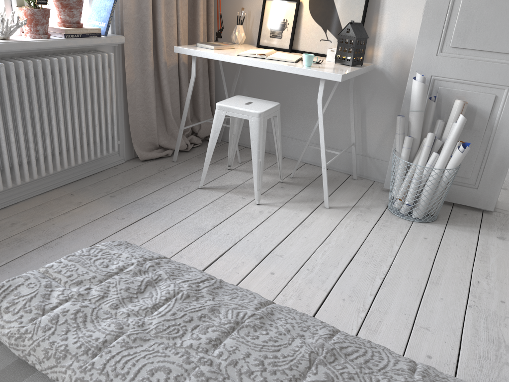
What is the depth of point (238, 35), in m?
3.078
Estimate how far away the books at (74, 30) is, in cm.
238.8
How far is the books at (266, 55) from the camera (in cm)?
265.0
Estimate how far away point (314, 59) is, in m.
2.549
